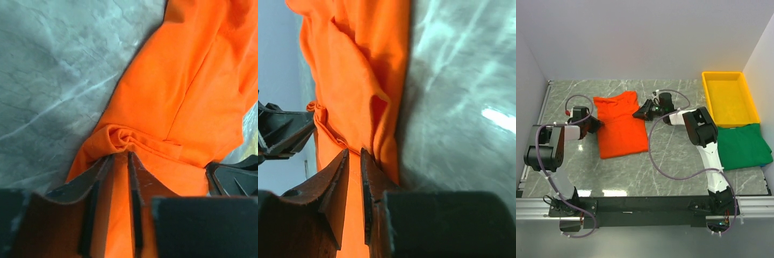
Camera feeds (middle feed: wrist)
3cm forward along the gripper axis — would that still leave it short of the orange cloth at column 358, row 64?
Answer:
no
